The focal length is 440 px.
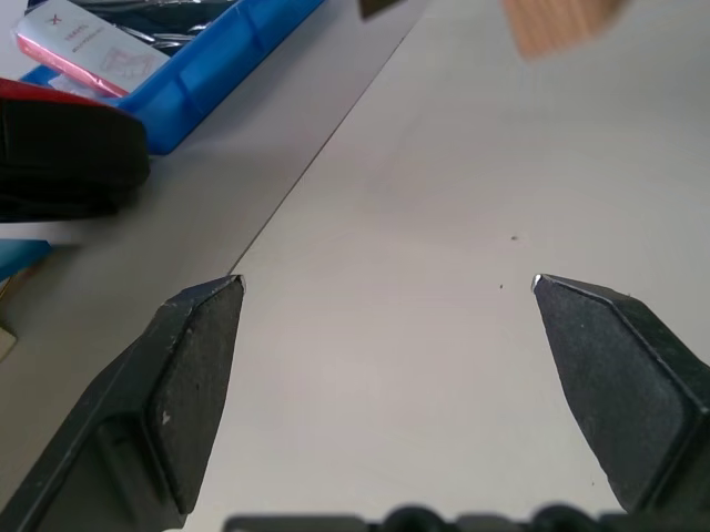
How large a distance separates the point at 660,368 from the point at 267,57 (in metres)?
0.453

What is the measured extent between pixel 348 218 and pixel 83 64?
0.279 metres

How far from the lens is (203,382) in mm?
76

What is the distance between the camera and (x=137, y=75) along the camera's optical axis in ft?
1.187

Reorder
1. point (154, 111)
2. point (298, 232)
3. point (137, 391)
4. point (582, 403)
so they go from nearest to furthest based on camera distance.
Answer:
1. point (137, 391)
2. point (582, 403)
3. point (298, 232)
4. point (154, 111)

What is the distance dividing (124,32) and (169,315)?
1.350 feet

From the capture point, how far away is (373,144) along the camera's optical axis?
0.299 m

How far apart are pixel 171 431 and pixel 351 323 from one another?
0.150 m

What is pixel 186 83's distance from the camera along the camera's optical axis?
36.4 centimetres

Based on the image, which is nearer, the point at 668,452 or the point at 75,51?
the point at 668,452

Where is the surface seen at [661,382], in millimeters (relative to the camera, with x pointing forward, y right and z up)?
(62, 44, -17)

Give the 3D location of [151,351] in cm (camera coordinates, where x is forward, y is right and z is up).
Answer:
(6.7, -3.1, -1.3)

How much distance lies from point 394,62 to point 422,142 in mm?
119

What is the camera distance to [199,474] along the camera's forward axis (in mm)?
74

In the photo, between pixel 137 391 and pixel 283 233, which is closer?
pixel 137 391

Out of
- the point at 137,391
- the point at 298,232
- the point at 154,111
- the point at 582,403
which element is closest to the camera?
the point at 137,391

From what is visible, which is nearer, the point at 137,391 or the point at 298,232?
the point at 137,391

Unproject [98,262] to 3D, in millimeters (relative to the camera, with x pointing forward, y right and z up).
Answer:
(297, -176, 4)

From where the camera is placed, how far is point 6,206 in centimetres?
24.6

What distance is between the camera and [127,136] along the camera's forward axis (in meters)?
0.281

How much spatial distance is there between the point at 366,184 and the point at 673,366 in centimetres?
22.5

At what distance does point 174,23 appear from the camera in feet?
1.311

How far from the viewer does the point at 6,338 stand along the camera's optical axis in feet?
0.862
